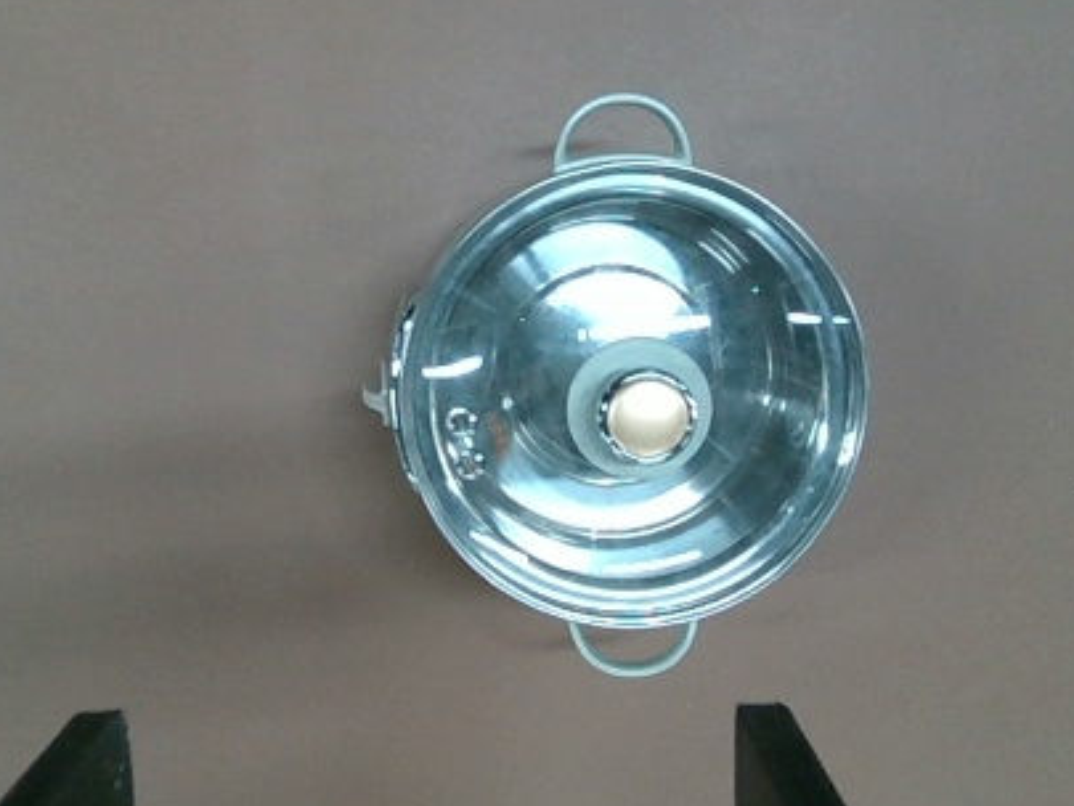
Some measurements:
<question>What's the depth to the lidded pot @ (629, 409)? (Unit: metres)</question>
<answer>0.471 m.</answer>
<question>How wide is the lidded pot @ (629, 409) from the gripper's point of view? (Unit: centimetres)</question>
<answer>23.9 cm.</answer>
